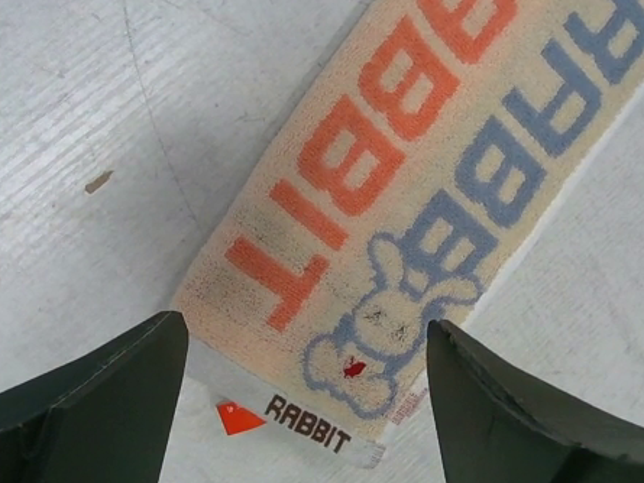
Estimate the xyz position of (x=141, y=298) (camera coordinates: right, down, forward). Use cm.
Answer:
(-7.3, 2.3, 22.9)

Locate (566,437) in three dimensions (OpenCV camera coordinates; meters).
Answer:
(0.032, 0.026, 0.073)

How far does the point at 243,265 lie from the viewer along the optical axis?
9.33 inches

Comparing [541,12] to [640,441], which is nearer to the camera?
[640,441]

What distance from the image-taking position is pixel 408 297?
0.26 meters

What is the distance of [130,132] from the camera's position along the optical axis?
218 millimetres

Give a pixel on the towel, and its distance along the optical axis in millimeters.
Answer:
(442, 156), 252 millimeters

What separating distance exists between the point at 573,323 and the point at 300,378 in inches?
5.69

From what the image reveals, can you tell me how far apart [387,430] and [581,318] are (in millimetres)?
115

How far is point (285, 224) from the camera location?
0.784ft

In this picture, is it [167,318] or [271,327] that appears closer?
[167,318]

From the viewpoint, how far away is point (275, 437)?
0.838 feet

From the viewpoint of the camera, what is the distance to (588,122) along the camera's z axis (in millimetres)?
269

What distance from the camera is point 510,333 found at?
0.28 metres

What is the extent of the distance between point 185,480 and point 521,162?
0.686ft

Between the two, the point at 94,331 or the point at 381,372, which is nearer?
the point at 94,331

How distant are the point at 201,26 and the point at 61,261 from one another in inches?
4.11

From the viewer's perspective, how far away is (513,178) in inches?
10.38
